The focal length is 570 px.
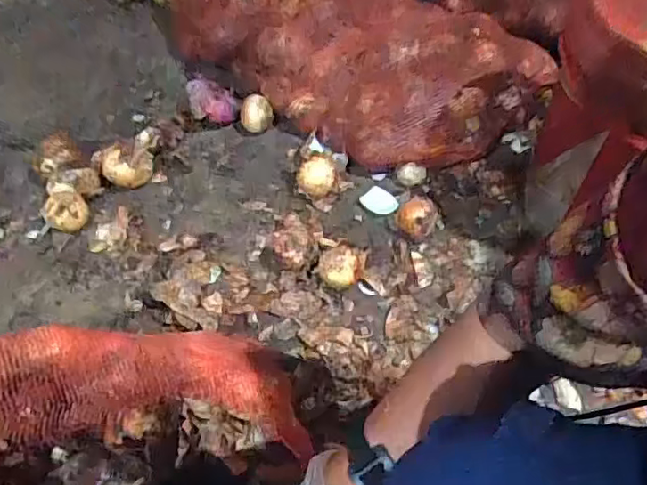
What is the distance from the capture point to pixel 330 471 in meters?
0.447

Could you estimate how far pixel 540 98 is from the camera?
1.010m

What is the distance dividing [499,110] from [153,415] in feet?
2.393

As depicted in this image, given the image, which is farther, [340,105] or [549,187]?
[340,105]

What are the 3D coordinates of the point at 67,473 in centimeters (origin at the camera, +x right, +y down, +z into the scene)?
(-27.0, 24.5, 60.2)

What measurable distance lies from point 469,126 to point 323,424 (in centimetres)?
54.0

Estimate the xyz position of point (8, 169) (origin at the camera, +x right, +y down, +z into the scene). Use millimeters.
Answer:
(-516, -119, 959)

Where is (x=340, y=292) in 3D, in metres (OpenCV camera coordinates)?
(0.026, 0.075, 0.851)

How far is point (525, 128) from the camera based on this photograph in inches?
39.73

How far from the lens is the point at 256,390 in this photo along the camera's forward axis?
0.609 meters

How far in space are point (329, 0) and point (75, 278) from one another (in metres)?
0.658

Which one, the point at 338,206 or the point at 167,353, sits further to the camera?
the point at 338,206

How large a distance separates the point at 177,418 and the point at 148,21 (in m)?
1.004

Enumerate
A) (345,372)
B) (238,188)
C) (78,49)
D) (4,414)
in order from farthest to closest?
(78,49) → (238,188) → (345,372) → (4,414)

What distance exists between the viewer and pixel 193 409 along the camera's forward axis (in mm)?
645

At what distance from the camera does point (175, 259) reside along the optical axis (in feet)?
2.856

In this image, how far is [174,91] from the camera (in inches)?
46.21

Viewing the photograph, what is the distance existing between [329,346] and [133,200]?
1.382ft

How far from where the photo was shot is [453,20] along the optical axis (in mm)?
1024

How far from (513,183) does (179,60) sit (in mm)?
714

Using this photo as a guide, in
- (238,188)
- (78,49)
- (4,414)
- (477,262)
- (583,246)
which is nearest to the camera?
(583,246)

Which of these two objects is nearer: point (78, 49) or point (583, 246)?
point (583, 246)

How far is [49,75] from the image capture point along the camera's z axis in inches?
47.03
